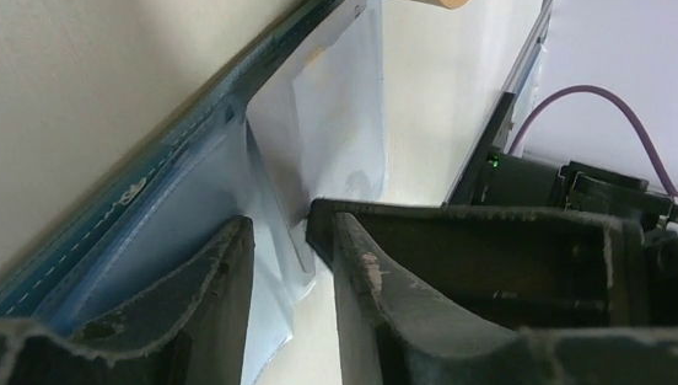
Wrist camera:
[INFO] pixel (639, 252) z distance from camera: 14.4 cm
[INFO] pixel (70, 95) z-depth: 8.8 cm
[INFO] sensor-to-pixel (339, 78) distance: 15.9 cm
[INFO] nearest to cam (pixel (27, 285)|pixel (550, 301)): pixel (27, 285)
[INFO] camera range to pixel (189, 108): 11.7 cm
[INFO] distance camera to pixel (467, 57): 34.3 cm
